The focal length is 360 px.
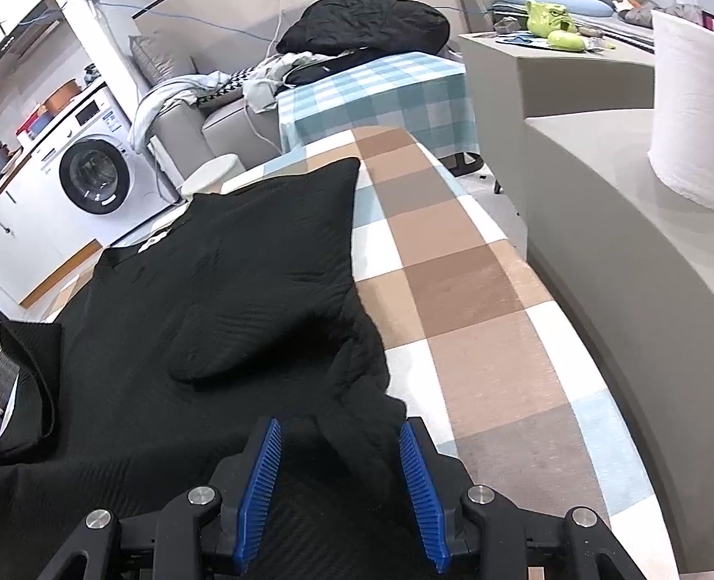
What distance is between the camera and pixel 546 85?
50.1 centimetres

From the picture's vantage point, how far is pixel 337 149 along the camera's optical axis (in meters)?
0.487

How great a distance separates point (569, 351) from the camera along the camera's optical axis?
0.190 metres

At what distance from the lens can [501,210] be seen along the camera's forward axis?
99.5 centimetres

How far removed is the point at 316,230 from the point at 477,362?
0.188m

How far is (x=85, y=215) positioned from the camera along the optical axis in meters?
2.171

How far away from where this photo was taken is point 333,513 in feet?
0.476

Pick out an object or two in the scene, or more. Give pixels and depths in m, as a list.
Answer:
- checked desk (474,312): 0.231 m

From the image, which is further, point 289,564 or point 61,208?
point 61,208

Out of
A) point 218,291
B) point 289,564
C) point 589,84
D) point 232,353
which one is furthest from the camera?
point 589,84

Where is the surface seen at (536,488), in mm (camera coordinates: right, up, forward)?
(94, -97, 145)

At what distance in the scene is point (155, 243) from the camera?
0.476 meters

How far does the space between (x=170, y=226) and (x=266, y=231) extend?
256 millimetres

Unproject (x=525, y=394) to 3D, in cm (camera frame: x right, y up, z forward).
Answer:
(9.8, -5.7, 18.2)

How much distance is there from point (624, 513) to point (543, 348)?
0.367 feet

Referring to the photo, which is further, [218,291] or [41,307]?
[41,307]

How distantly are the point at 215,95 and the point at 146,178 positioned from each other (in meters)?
0.788

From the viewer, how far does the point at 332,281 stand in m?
0.269
